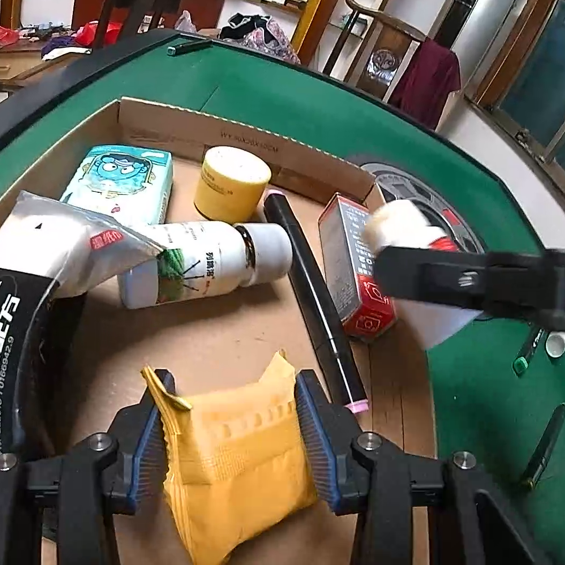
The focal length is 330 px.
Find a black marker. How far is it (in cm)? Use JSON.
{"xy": [315, 301], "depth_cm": 16.2}
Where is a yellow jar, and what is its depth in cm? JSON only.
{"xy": [231, 180], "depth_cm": 17.0}
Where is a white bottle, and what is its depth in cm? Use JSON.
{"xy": [204, 262], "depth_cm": 13.2}
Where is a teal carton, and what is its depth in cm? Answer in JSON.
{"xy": [120, 180], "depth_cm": 16.2}
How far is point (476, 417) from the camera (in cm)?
16.9
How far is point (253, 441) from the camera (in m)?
0.10
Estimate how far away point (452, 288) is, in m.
0.09
